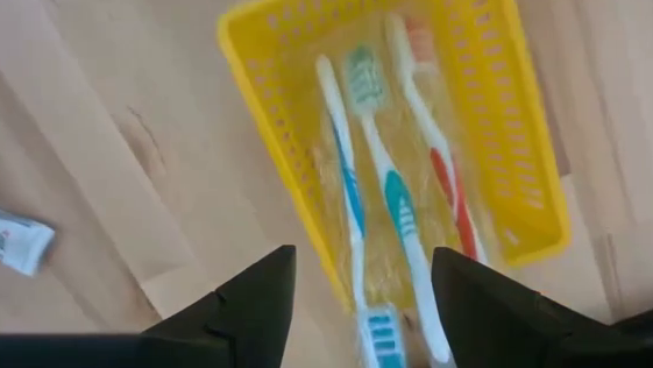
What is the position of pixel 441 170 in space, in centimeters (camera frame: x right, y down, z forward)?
(5.3, -0.6, 17.3)

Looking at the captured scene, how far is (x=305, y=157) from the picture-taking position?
0.598 ft

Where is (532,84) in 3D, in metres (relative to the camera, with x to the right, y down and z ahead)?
(0.085, -0.041, 0.154)

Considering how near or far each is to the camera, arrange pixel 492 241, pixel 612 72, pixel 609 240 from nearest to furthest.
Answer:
pixel 492 241 < pixel 612 72 < pixel 609 240

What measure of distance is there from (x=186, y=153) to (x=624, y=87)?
25.2cm

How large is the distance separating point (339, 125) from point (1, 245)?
213mm

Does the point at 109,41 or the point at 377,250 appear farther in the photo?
the point at 109,41

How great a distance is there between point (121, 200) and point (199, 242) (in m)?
0.052

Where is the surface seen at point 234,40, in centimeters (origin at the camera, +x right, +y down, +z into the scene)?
(-3.7, -5.8, 15.5)

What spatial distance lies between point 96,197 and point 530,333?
243 mm

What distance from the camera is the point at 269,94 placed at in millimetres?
172

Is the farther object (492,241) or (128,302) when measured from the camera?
(128,302)

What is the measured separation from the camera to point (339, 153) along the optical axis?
0.184 metres

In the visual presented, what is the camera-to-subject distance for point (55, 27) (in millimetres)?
206

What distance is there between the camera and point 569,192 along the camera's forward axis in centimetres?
22.4

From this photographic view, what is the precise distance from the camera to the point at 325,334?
252 mm

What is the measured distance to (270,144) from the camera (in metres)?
0.162

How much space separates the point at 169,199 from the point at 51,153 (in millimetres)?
72

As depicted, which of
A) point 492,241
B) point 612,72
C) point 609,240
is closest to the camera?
point 492,241

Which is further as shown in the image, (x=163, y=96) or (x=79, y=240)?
(x=79, y=240)

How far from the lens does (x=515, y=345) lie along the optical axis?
6.5 centimetres

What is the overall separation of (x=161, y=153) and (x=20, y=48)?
3.54 inches

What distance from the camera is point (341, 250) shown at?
0.179 m
